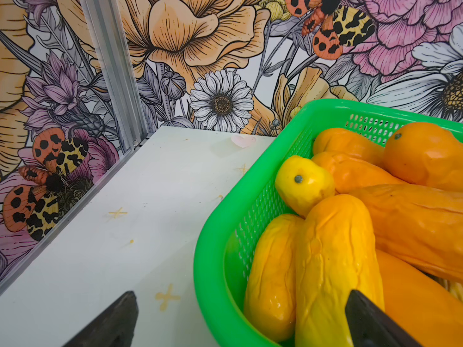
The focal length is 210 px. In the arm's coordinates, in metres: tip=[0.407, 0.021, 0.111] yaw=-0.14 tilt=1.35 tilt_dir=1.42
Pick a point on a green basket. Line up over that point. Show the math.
Green basket: pixel (222, 312)
Spot straight below the gripper: (243, 316)
Offset right in the image ≈ -0.010 m
Offset up in the image ≈ 0.002 m
Image right, in the arm's axes = (cos(yaw), sin(yaw)) = (cos(-0.14), sin(-0.14)) = (0.990, -0.140)
Image up, in the arm's axes = (-sin(yaw), cos(yaw)) = (0.140, 0.990)
Move = offset right · image right + offset up · image up = -0.010 · (0.990, -0.140) + 0.002 · (0.140, 0.990) = (-0.010, 0.003) m
Target = tip + move = (0.407, 0.021) + (-0.010, 0.003) = (0.397, 0.024) m
Distance to move = √((-0.010)² + 0.003²) = 0.010 m
Already lined up (within 0.02 m)? 0.010 < 0.02, so yes
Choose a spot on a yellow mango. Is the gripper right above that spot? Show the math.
Yellow mango: pixel (268, 308)
Spot straight below the gripper: (243, 316)
Offset right in the image ≈ 0.018 m
Offset up in the image ≈ 0.021 m
Image right, in the arm's axes = (cos(yaw), sin(yaw)) = (cos(-0.14), sin(-0.14)) = (0.990, -0.140)
Image up, in the arm's axes = (-sin(yaw), cos(yaw)) = (0.140, 0.990)
Move = offset right · image right + offset up · image up = 0.018 · (0.990, -0.140) + 0.021 · (0.140, 0.990) = (0.021, 0.018) m
Target = tip + move = (0.407, 0.021) + (0.021, 0.018) = (0.428, 0.039) m
Distance to move = √(0.021² + 0.018²) = 0.028 m
Lined up (within 0.02 m)? 0.028 ≥ 0.02, so no
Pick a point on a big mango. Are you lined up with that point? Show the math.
Big mango: pixel (336, 264)
Spot straight below the gripper: (243, 316)
Offset right in the image ≈ 0.058 m
Offset up in the image ≈ 0.031 m
Image right, in the arm's axes = (cos(yaw), sin(yaw)) = (cos(-0.14), sin(-0.14)) = (0.990, -0.140)
Image up, in the arm's axes = (-sin(yaw), cos(yaw)) = (0.140, 0.990)
Move = offset right · image right + offset up · image up = 0.058 · (0.990, -0.140) + 0.031 · (0.140, 0.990) = (0.062, 0.023) m
Target = tip + move = (0.407, 0.021) + (0.062, 0.023) = (0.469, 0.044) m
Distance to move = √(0.062² + 0.023²) = 0.066 m
Lined up (within 0.02 m)? 0.066 ≥ 0.02, so no
